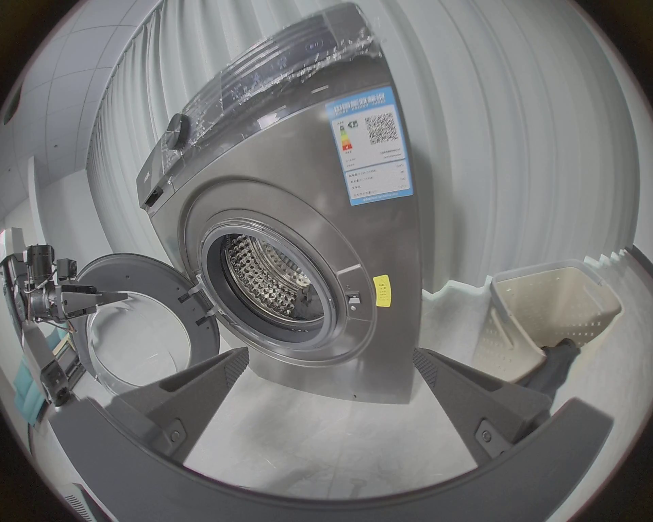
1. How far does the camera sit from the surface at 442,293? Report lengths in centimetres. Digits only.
80.7
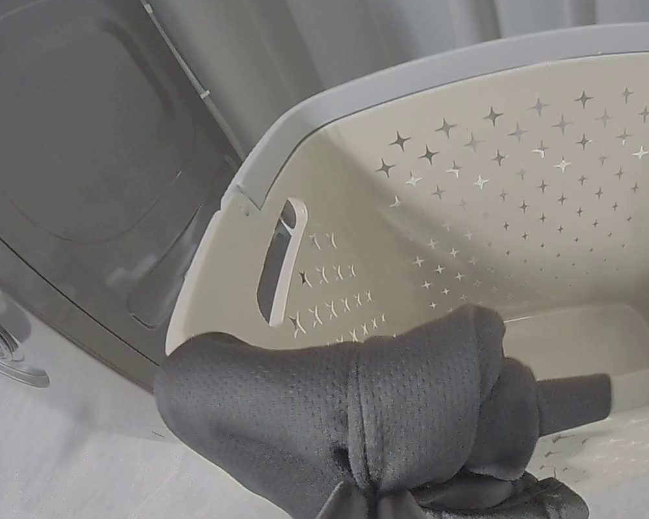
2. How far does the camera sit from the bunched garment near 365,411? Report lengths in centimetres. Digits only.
7.6
